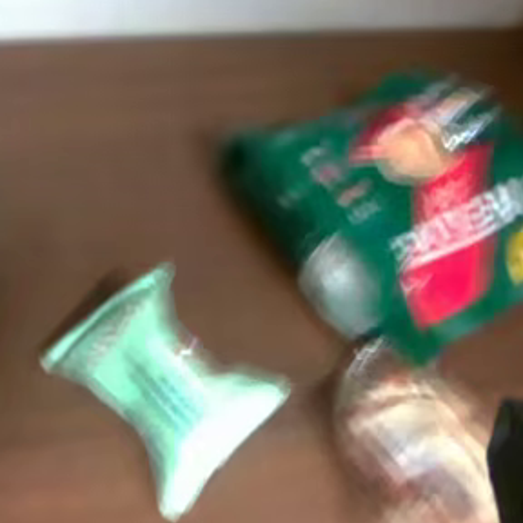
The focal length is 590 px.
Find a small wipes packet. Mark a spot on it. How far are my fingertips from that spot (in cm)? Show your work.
Where the fingertips would meet: pixel (196, 424), depth ≈ 9.5 cm
Small wipes packet: pixel (193, 407), depth ≈ 32.6 cm
Ahead = object depth − fingertip depth = 32.6 − 9.5 = 23.1 cm
Right of the fingertips ≈ -0.2 cm
Down from the fingertips ≈ 7.6 cm
Total distance = √(ahead² + right² + down²) = √(23.1² + (-0.2)² + 7.6²) = 24.3 cm
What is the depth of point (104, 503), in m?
0.329
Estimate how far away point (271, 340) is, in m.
0.403
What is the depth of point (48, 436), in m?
0.349
